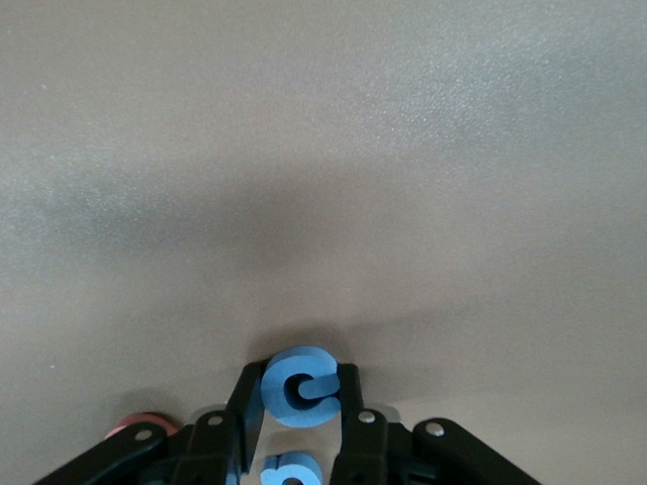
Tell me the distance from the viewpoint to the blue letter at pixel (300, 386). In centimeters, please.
14.8 centimeters.

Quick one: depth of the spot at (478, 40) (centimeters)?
13.1 centimeters.

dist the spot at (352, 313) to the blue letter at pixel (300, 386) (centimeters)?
3.4 centimeters.

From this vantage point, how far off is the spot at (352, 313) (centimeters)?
15.2 centimeters.

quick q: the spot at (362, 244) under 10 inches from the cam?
Yes.

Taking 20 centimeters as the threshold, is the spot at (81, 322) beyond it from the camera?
No.

